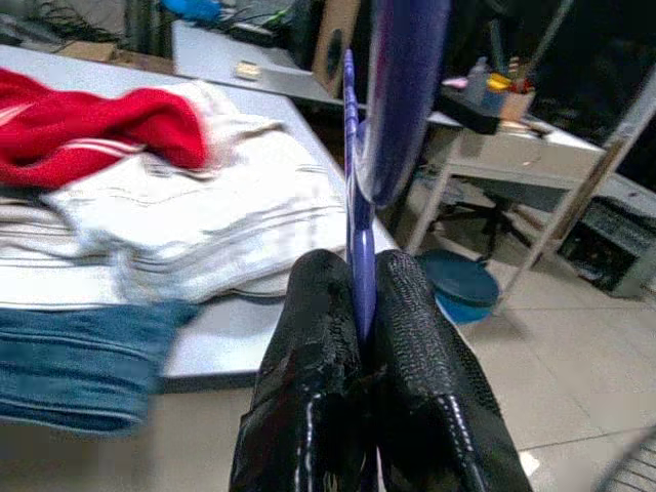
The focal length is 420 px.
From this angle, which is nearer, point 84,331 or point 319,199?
point 84,331

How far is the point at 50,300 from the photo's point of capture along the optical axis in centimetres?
22.8

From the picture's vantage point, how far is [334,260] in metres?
0.084

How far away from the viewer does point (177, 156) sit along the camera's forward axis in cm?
28.8

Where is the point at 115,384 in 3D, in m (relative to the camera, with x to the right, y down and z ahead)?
(-0.102, 0.069, 0.199)

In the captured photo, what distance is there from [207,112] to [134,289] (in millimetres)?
211

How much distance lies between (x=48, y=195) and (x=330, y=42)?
2.892ft

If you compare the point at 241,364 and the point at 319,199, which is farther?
the point at 319,199

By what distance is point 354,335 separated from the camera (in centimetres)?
6.6

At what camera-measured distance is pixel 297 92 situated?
0.898 m

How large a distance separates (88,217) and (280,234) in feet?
0.374

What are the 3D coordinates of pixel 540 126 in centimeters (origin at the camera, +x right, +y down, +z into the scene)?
(60.9, -32.7, 117.0)

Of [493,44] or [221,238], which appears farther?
[493,44]

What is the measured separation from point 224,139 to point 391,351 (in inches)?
11.99

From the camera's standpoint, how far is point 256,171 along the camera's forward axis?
31.3 centimetres

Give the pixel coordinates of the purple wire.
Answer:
(355, 154)

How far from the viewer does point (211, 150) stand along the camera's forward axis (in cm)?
31.5

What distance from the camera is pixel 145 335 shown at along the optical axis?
0.714ft
